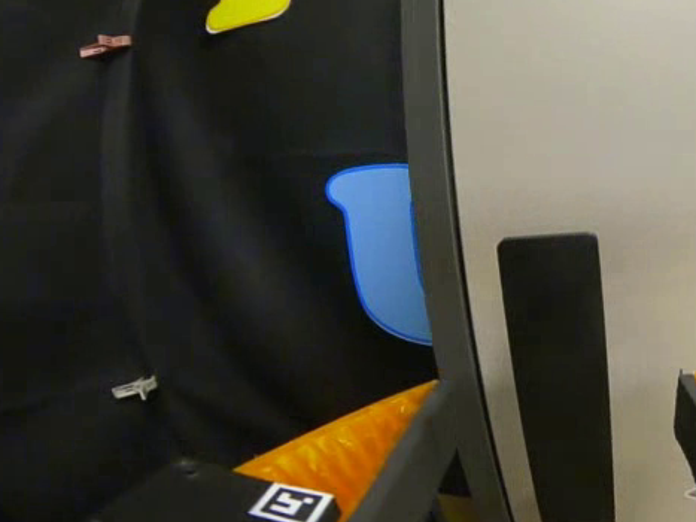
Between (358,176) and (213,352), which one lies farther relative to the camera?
(213,352)

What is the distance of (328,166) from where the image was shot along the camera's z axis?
2.435 ft

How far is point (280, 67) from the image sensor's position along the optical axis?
737 mm

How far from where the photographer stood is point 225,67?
2.555 ft

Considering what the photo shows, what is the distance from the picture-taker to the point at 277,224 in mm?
802

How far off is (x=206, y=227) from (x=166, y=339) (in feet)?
0.961

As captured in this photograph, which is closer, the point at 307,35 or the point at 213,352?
the point at 307,35

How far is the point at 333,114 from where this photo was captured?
71.9 centimetres

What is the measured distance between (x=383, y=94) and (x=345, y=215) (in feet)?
0.697

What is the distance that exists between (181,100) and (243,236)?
30.2 centimetres

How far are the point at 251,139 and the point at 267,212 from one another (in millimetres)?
137

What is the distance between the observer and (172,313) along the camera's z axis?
0.924m

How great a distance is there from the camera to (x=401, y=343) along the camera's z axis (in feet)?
2.506

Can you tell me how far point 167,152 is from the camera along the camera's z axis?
850mm

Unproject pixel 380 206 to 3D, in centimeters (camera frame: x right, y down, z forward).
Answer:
(4.8, -9.1, 72.0)

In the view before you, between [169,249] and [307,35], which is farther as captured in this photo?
[169,249]

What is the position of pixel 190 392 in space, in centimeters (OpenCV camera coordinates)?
(-36.0, 31.5, 96.5)
